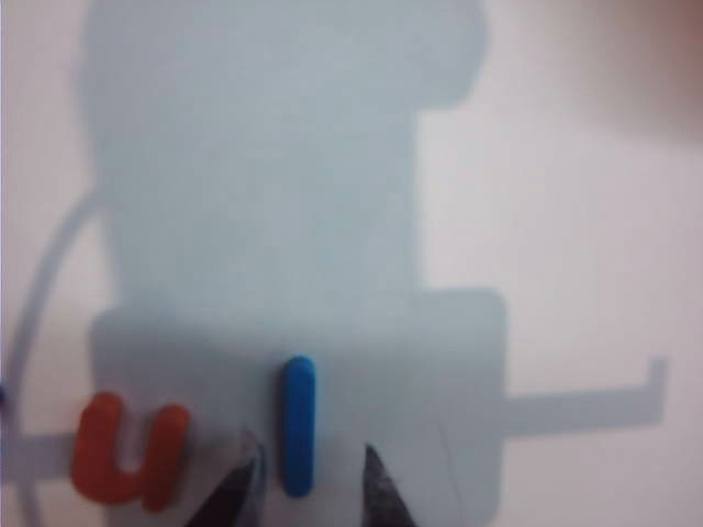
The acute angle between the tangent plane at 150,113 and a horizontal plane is 0 deg.
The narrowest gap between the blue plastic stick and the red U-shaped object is 2.0 cm.
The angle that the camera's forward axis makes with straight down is 12 deg.
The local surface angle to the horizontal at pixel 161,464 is 11 deg.
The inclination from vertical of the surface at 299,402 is 84 deg.
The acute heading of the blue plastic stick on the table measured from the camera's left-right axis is 89 deg.
